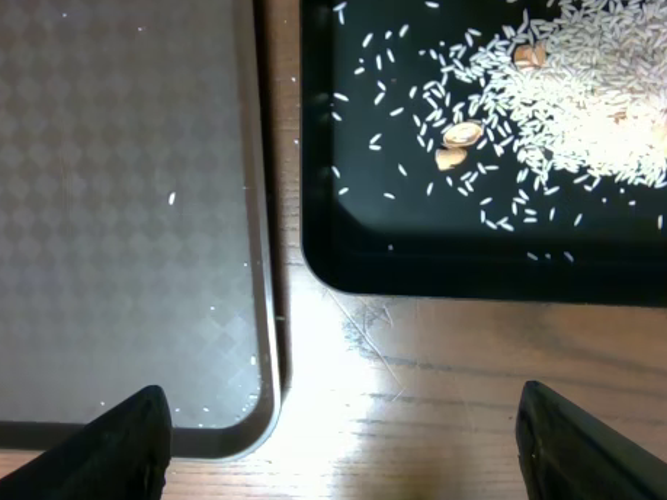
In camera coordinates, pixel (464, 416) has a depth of 0.277 m.
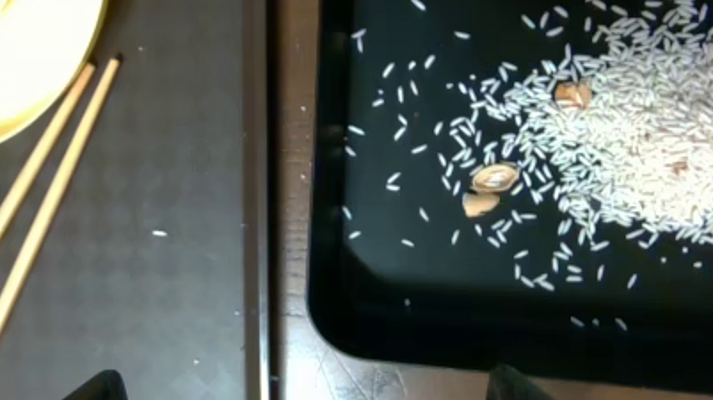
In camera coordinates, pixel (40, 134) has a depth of 0.271 m.
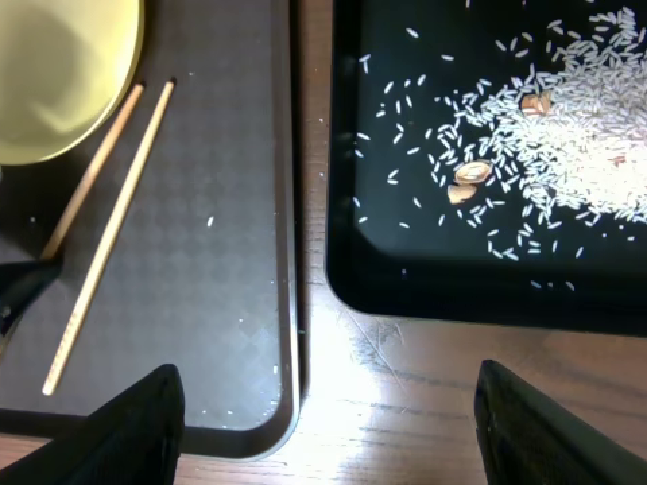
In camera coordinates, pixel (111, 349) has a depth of 0.303 m.
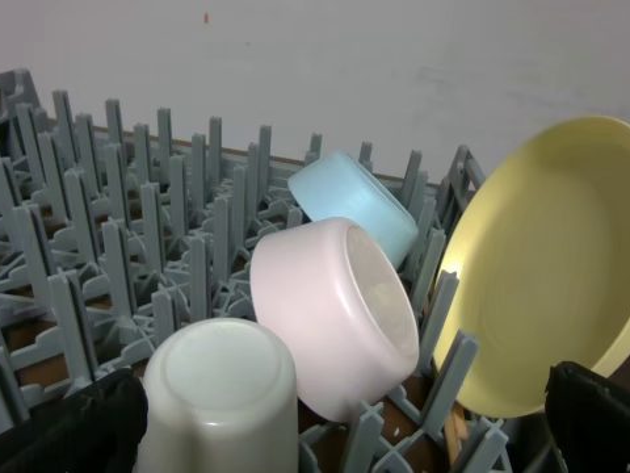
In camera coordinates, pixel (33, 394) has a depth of 0.252 m.
